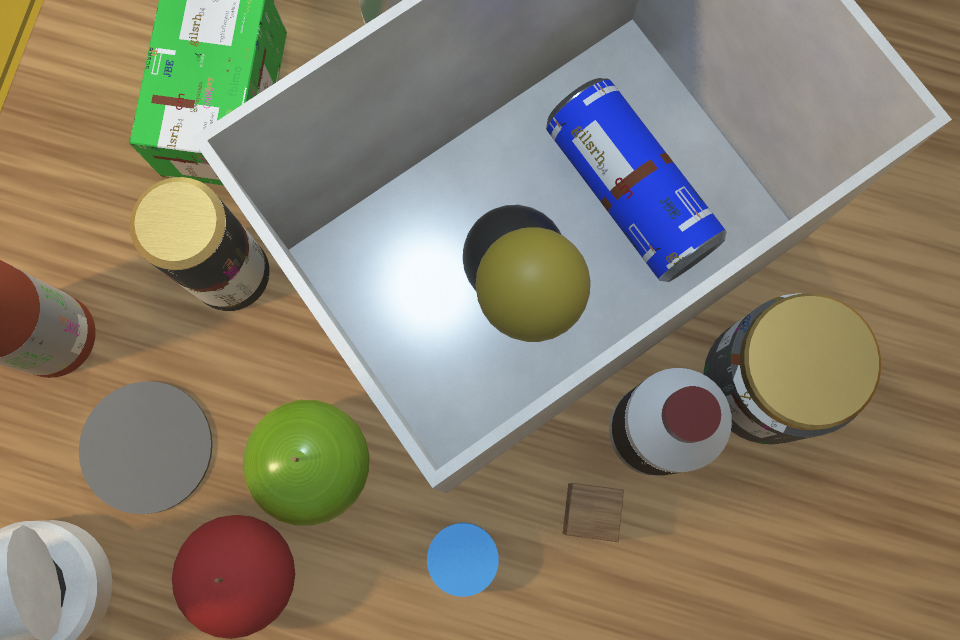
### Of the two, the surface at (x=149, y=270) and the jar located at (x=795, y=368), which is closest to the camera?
jar located at (x=795, y=368)

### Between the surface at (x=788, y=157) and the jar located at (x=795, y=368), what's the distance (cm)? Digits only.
14.4

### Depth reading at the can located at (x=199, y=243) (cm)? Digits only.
57.7

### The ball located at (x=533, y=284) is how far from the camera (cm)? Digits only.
58.1

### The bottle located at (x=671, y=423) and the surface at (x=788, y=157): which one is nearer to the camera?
bottle located at (x=671, y=423)

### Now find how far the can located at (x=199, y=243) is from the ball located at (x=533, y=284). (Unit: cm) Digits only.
18.5

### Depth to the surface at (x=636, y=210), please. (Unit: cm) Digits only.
66.9

